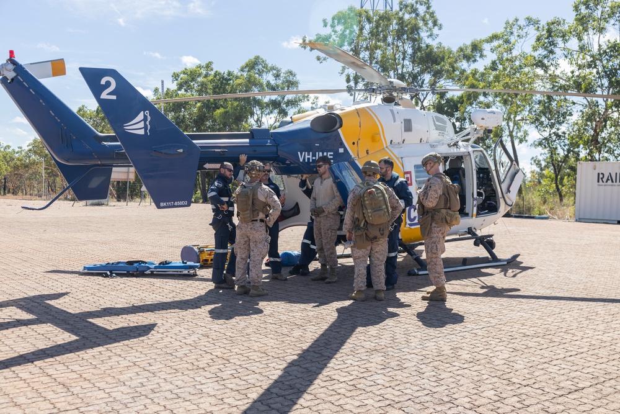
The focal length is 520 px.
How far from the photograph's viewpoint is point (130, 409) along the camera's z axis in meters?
3.58

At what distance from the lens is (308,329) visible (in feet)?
18.4

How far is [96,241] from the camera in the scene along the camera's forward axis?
13.5 m

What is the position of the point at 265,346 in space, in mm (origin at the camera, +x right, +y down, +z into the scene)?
(-436, 1353, 5020)

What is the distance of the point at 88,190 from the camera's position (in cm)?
798

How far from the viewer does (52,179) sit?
7019cm

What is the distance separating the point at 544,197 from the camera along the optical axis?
31.0 m

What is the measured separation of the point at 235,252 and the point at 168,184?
4.55ft

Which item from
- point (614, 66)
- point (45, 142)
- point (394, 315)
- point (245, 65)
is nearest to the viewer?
point (394, 315)

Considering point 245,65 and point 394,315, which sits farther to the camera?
point 245,65

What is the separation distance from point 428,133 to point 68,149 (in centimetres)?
624

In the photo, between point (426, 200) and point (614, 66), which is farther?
point (614, 66)

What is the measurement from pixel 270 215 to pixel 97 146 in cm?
280

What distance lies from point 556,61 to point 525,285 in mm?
25719

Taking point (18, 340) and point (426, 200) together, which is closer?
point (18, 340)

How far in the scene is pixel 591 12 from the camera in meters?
28.3

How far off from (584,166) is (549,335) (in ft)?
68.2

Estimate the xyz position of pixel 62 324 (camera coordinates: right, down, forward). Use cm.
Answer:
(-270, 128, 564)

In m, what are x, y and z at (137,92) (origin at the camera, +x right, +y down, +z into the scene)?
(-2.40, -1.60, 7.21)

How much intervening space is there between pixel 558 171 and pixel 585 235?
17560 mm

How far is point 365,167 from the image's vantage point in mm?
7051

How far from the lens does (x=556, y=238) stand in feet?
49.8

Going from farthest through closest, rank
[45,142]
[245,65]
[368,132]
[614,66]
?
1. [245,65]
2. [614,66]
3. [368,132]
4. [45,142]
